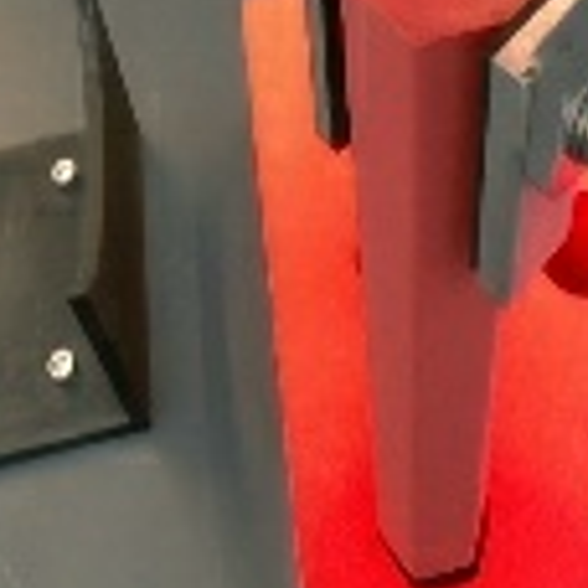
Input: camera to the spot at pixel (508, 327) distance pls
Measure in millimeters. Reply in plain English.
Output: 268 mm or so.
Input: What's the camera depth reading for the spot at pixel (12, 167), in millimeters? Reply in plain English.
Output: Roughly 381 mm from the viewpoint.
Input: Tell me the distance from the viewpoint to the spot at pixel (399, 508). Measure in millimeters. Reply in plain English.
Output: The camera is 209 mm from the spot at pixel (399, 508).
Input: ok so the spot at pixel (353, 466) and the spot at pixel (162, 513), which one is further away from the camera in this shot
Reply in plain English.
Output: The spot at pixel (162, 513) is deeper.
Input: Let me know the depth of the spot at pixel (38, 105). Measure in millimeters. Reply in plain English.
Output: Close to 404 mm.
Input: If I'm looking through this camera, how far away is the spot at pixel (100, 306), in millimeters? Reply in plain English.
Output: Estimated at 280 mm.
